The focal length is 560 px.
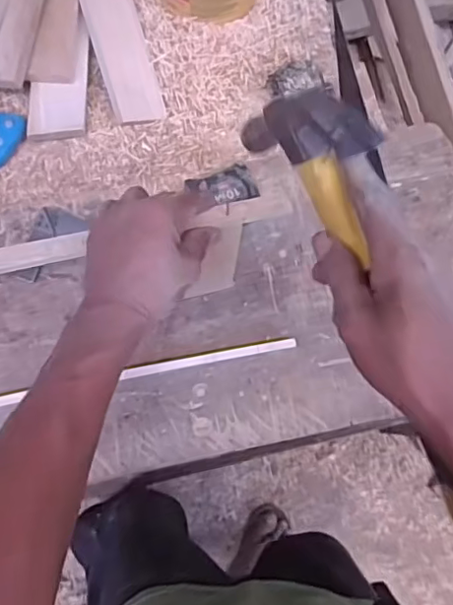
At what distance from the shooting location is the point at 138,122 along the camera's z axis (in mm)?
740

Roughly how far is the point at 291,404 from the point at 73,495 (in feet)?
1.334

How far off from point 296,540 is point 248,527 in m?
0.420

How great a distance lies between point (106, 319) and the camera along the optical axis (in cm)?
39.0

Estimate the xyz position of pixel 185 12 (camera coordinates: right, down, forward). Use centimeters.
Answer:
(-5.7, -41.1, 73.6)

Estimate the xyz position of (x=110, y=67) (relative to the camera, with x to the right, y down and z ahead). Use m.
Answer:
(-0.158, -0.320, 0.715)

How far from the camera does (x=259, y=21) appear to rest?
0.785 m

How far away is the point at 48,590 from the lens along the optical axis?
0.311m

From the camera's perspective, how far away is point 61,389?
35.4 cm

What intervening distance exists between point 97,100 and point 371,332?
1.900ft

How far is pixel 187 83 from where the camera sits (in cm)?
76.2

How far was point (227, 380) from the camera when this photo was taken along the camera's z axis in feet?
2.292

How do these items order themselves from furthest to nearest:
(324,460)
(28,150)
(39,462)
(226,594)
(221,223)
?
(324,460)
(28,150)
(226,594)
(221,223)
(39,462)

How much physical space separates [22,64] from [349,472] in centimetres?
117.9

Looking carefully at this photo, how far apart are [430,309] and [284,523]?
1.161m

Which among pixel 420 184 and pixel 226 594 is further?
pixel 420 184

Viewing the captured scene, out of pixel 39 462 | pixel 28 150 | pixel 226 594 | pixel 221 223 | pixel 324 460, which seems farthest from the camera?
pixel 324 460

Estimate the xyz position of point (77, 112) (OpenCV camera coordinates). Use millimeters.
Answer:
(-204, -260, 725)

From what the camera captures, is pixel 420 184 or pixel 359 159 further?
pixel 420 184

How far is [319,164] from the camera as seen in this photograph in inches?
14.58

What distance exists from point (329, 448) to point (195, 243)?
108.0 centimetres

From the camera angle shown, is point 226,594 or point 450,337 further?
point 226,594

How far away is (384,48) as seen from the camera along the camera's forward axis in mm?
847
